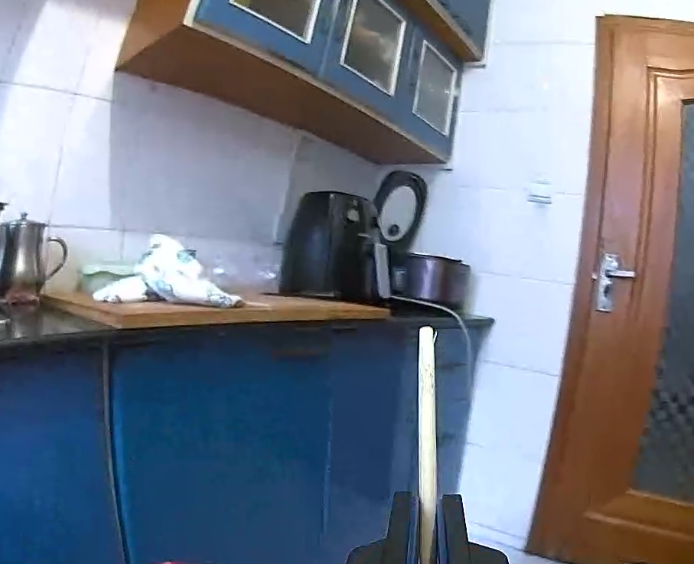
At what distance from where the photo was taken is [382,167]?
1795 mm

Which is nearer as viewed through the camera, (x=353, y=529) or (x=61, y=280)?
(x=61, y=280)

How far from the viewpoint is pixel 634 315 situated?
122.5 cm

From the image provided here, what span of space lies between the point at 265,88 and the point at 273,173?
32.3 centimetres

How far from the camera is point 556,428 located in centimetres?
132.9

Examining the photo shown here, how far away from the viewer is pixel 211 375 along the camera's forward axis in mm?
667

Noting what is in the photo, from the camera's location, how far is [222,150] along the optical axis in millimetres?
1240

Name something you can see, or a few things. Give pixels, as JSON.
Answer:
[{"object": "pale wooden chopstick", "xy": [428, 442]}]

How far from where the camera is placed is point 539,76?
1.473 meters

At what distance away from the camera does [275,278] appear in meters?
1.350

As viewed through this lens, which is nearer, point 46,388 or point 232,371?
point 46,388

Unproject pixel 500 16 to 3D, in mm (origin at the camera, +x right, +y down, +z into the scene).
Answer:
(523, -1069, 1574)

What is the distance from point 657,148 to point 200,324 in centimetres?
137.5

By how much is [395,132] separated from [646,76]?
2.799ft

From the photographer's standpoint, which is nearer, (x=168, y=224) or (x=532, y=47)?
(x=168, y=224)

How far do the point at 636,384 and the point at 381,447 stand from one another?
0.805m

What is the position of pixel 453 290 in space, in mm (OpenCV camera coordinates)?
(324, 23, 1427)

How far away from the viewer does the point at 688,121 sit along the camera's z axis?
1.158 m
